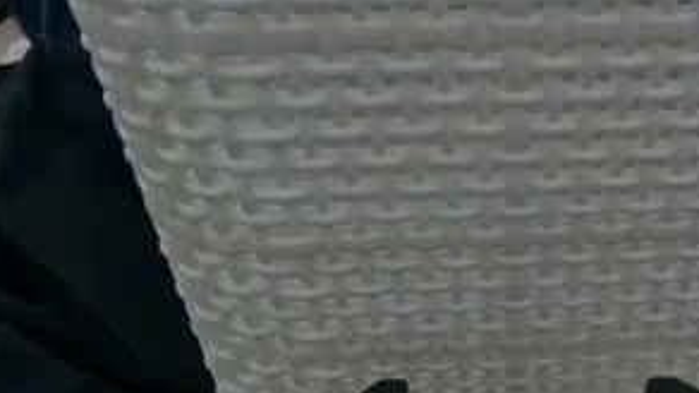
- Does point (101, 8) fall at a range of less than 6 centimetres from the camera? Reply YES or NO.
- NO
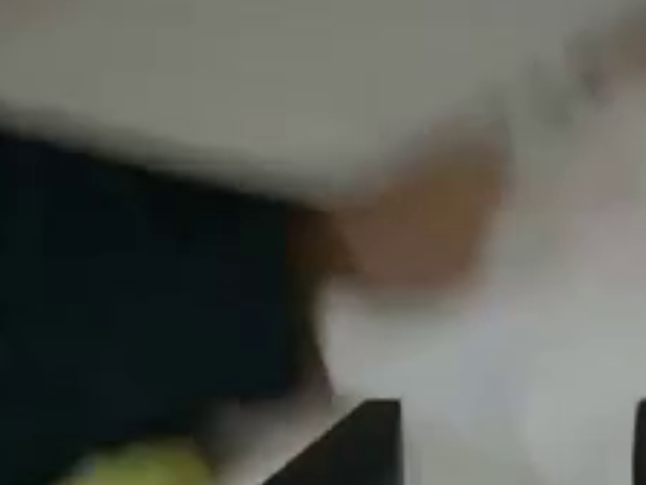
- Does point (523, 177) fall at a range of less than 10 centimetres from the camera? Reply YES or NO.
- NO
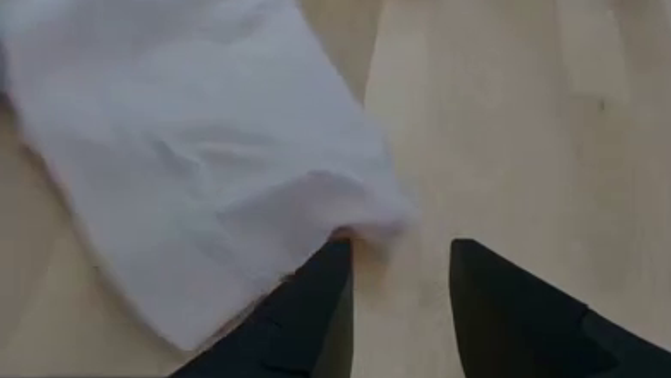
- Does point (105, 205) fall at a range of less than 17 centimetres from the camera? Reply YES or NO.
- NO
